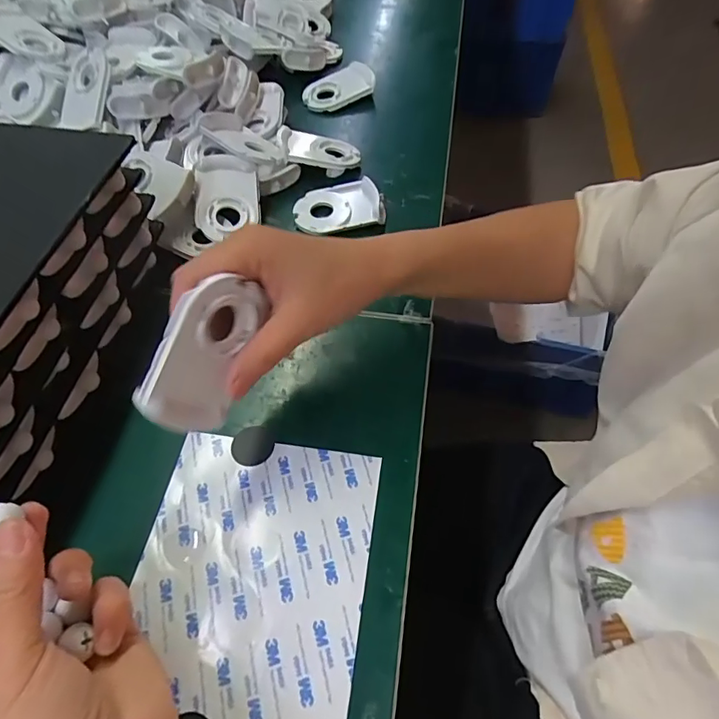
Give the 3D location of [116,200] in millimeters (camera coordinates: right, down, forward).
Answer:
(-179, -117, 355)

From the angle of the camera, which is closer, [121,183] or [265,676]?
[265,676]

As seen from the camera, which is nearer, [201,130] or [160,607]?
[160,607]

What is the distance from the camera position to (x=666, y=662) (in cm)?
21.3

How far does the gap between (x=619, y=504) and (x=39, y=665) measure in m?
0.278

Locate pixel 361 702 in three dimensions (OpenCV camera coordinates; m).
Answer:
(0.001, 0.180, 0.251)

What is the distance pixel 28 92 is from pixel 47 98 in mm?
28

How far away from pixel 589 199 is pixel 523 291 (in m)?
0.082

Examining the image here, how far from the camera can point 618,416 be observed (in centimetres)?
32.4

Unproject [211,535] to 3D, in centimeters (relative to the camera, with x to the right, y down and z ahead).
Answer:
(-9.3, 11.0, 30.1)

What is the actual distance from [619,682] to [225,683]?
200 mm

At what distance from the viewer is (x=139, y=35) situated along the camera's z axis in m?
0.533

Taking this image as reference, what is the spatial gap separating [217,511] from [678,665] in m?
0.253

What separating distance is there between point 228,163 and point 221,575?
358mm

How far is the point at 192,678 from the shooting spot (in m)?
0.260

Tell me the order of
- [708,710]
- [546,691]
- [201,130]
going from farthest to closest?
1. [201,130]
2. [546,691]
3. [708,710]

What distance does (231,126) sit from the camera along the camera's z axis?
1.650 feet

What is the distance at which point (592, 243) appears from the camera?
34.0 cm

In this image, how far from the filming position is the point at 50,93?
0.499 m

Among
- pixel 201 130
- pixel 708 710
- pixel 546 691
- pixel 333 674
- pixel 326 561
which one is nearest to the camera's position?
pixel 708 710

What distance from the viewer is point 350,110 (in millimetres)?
582

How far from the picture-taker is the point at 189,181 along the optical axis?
0.432m

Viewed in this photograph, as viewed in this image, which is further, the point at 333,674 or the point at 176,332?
the point at 333,674
